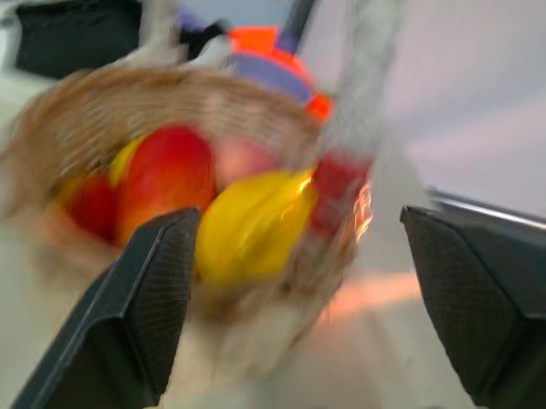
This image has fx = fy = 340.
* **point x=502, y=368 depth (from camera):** 2.4 inches.
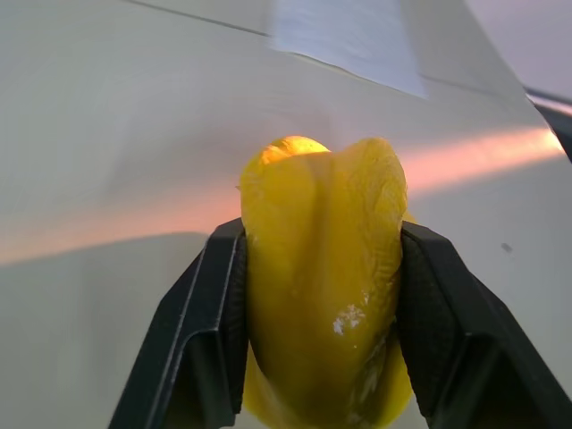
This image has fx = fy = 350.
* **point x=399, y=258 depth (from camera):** 2.9 inches.
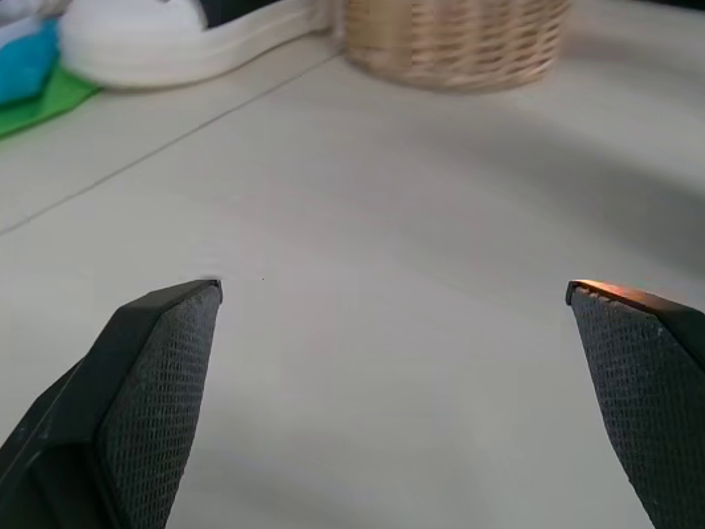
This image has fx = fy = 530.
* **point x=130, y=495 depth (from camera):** 2.5 inches.
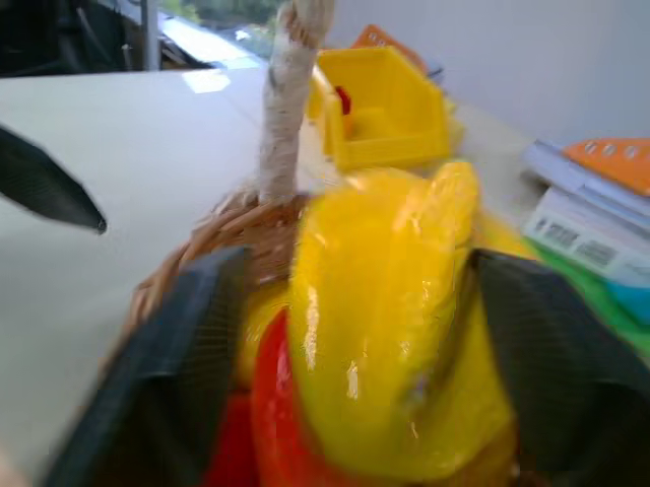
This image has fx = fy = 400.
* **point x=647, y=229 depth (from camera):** 14.5 inches.
